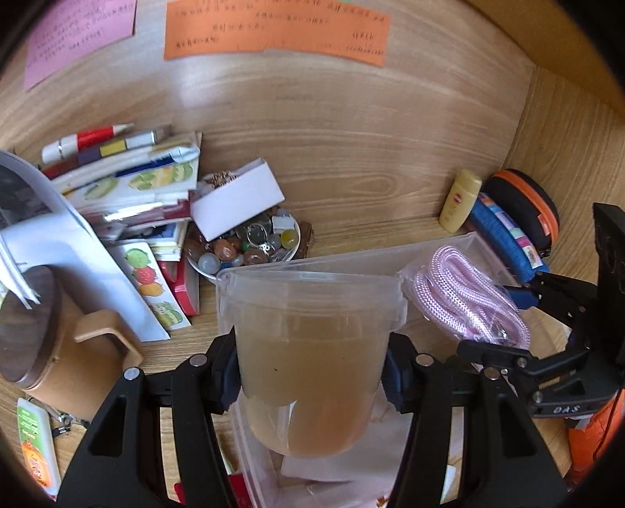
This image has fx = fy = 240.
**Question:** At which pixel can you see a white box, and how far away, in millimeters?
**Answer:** (238, 199), 174 mm

